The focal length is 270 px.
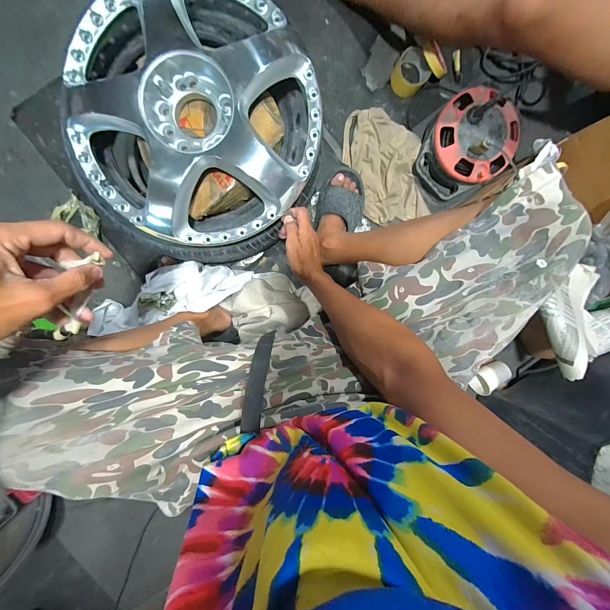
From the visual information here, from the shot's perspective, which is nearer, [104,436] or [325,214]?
[104,436]

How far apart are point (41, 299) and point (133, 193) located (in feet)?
1.471

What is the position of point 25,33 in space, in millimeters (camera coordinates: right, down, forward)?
(-654, -636, 635)

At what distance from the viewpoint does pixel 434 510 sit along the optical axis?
177 mm

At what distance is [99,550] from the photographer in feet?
2.548

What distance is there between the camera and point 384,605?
0.116 metres

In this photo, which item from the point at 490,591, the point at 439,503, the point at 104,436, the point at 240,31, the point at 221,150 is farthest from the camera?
the point at 240,31

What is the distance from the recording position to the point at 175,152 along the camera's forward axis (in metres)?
0.456

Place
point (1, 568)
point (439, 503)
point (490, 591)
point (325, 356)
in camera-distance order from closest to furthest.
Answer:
point (490, 591)
point (439, 503)
point (325, 356)
point (1, 568)

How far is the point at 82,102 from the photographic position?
1.677ft

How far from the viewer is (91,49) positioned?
46.4 cm

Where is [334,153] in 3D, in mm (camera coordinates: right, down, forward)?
(76, -397, 711)

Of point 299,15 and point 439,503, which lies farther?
point 299,15

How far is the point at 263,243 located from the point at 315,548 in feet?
1.718

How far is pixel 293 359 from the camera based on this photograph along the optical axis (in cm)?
40.3

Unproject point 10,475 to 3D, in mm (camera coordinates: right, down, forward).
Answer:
(-296, 172, 274)

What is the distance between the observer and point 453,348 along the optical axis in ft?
1.202

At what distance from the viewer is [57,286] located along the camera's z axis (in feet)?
0.724

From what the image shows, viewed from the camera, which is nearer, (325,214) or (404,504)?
(404,504)

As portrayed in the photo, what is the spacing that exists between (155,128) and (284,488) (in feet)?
1.900

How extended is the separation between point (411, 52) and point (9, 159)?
40.80 inches

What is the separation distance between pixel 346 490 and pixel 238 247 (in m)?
0.484

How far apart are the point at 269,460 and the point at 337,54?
2.993 ft
